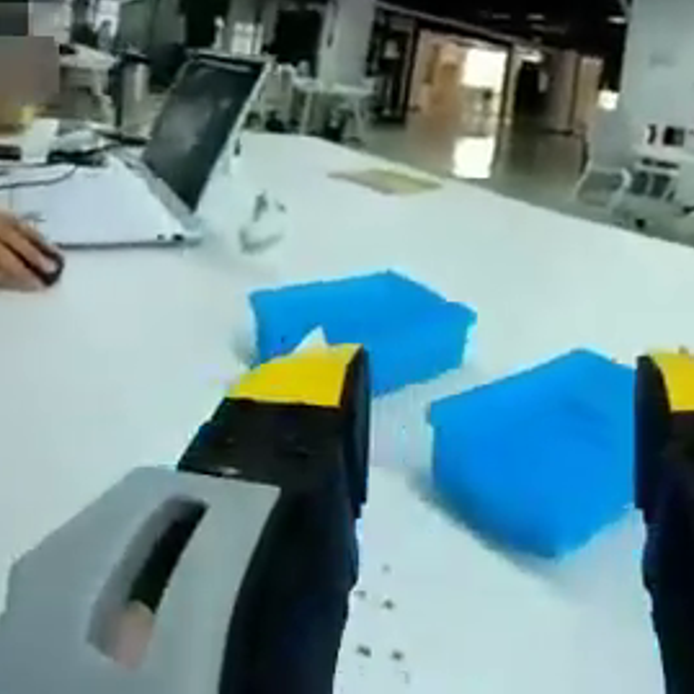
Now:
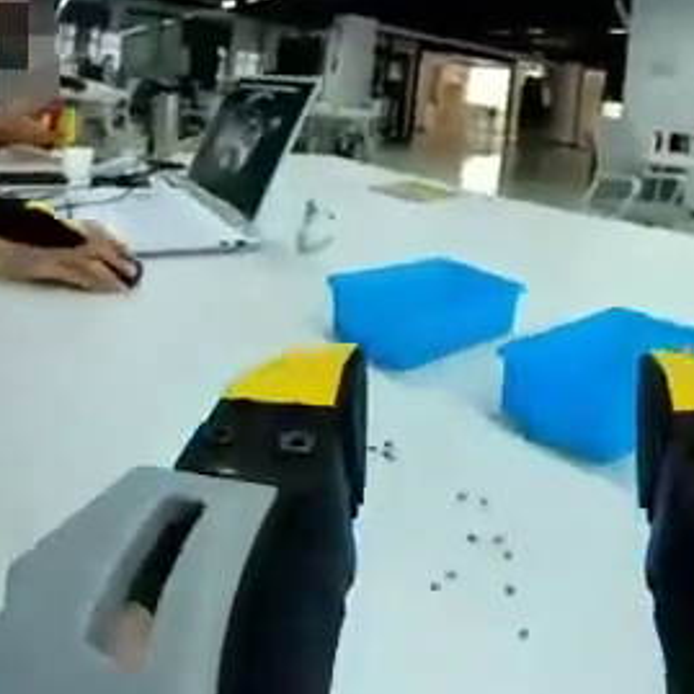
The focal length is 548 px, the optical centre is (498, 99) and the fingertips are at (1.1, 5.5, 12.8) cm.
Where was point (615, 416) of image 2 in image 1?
[566, 492]
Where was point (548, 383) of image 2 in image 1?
[489, 450]
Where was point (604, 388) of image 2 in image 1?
[559, 451]
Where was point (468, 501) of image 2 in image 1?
[391, 574]
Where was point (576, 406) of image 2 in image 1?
[523, 477]
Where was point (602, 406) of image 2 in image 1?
[554, 475]
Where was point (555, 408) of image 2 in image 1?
[497, 483]
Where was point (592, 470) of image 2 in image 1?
[531, 562]
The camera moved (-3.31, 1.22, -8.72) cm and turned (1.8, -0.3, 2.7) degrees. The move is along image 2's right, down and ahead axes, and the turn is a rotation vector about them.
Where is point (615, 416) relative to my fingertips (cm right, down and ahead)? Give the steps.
In image 1: (566, 492)
Lens distortion: too large to triangulate
Depth: about 30.3 cm
Right of the camera: about 7.5 cm
Down from the camera: about 20.4 cm
Offset = (right, down, depth) - fingertips = (7.5, 20.4, 30.3) - (1.1, 5.5, 12.8) = (6.4, 14.9, 17.5) cm
Between the fingers? no
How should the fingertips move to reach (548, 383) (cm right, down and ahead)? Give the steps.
In image 1: (489, 450)
Lens distortion: too large to triangulate
Depth: about 33.9 cm
Right of the camera: about 3.4 cm
Down from the camera: about 19.5 cm
Offset = (right, down, depth) - fingertips = (3.4, 19.5, 33.9) - (1.1, 5.5, 12.8) = (2.3, 14.0, 21.1) cm
Between the fingers? no
